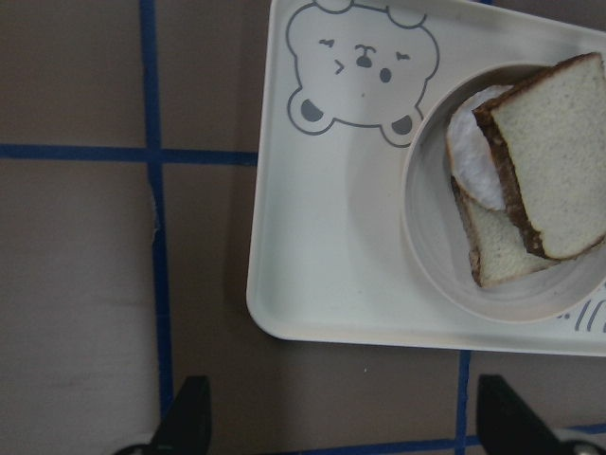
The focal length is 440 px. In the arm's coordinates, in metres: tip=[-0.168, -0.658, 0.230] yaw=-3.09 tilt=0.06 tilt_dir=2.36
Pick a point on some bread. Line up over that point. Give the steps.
Bread: pixel (543, 128)
Spot straight below the gripper: (311, 269)
Offset right in the image ≈ 0.151 m
Offset up in the image ≈ 0.102 m
Image right, in the arm's axes = (cos(yaw), sin(yaw)) = (cos(-3.09), sin(-3.09)) = (-0.999, -0.052)
Image up, in the arm's axes = (-sin(yaw), cos(yaw)) = (0.052, -0.999)
Move = offset right · image right + offset up · image up = 0.151 · (-0.999, -0.052) + 0.102 · (0.052, -0.999) = (-0.146, -0.110) m
Goal = tip + move = (-0.168, -0.658) + (-0.146, -0.110) = (-0.314, -0.768) m
Length of the move = √((-0.146)² + (-0.110)²) = 0.183 m
Already lined up (within 0.02 m)? 0.183 ≥ 0.02, so no
